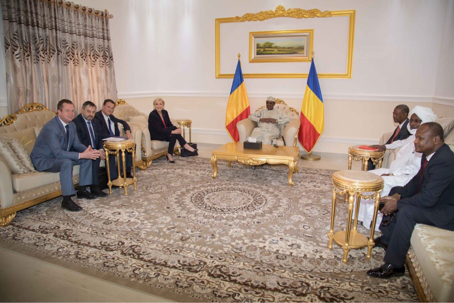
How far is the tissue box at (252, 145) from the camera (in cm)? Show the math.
Edge pixels: (243, 144), (262, 146)
Actual size ≈ 30.2 cm
Size in the image = √((262 - 243)² + (146 - 144)²) = 19 px
Focal length ≈ 300 px
Distance = focal length × actual size / size in the image = 300 × 30.2 / 19 = 476.8 cm
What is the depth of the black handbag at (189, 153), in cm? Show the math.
Edge pixels: (180, 149), (197, 149)
Actual size ≈ 35.8 cm
Size in the image = 197 - 180 = 17 px
Distance = focal length × actual size / size in the image = 300 × 35.8 / 17 = 631.8 cm
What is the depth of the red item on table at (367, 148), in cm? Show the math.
Edge pixels: (358, 146), (377, 149)
Actual size ≈ 25.3 cm
Size in the image = √((377 - 358)² + (149 - 146)²) = 19 px
Distance = focal length × actual size / size in the image = 300 × 25.3 / 19 = 399.5 cm
